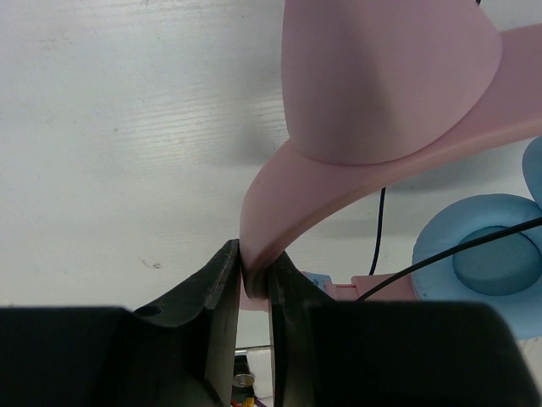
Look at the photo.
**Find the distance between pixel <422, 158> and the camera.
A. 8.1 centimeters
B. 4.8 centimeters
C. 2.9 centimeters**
A

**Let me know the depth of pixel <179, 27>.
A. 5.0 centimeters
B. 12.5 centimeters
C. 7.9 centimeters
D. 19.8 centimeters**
D

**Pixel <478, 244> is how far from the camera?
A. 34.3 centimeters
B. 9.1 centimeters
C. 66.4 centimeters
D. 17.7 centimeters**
D

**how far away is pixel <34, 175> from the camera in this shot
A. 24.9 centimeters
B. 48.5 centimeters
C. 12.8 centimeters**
A

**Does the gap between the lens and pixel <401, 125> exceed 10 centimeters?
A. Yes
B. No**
B

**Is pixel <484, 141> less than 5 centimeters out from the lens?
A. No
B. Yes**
A

